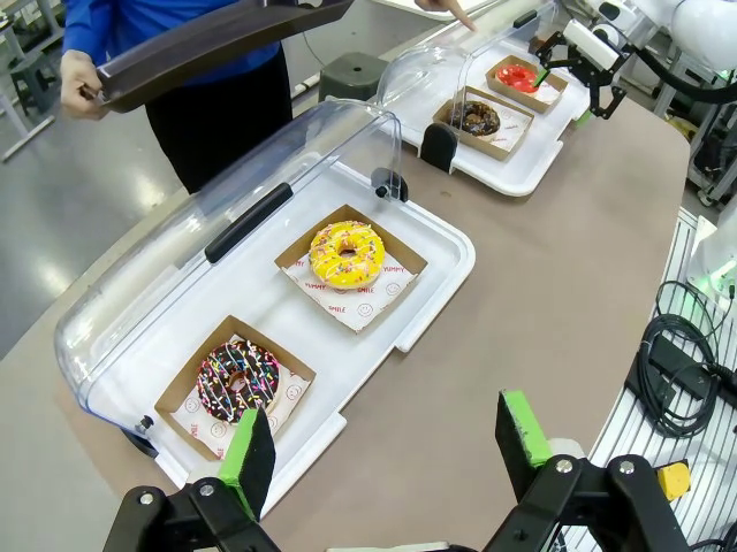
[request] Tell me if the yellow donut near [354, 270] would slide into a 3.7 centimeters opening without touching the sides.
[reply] no
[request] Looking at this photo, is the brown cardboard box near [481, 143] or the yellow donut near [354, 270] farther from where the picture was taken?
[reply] the brown cardboard box
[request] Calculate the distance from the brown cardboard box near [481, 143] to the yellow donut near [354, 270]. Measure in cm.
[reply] 31.9 centimeters
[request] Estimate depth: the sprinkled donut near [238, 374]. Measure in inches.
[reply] 16.6 inches
